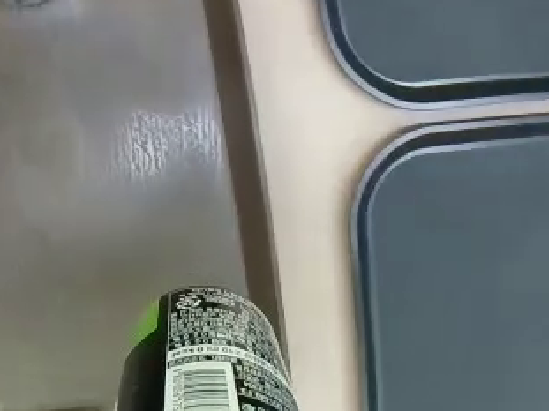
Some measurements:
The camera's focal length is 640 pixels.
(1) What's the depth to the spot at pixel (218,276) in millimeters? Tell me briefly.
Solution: That's 388 mm.
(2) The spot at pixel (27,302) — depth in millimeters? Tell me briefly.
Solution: I'd say 377 mm.
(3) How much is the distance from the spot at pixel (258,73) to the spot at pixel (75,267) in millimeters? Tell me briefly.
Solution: I get 162 mm.
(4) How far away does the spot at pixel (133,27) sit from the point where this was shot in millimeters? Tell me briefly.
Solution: That's 360 mm.
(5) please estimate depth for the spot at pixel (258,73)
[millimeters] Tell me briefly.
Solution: It's about 377 mm away.
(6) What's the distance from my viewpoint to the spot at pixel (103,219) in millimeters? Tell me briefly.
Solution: Its depth is about 375 mm.
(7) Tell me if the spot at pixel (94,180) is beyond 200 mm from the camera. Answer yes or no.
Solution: Yes.
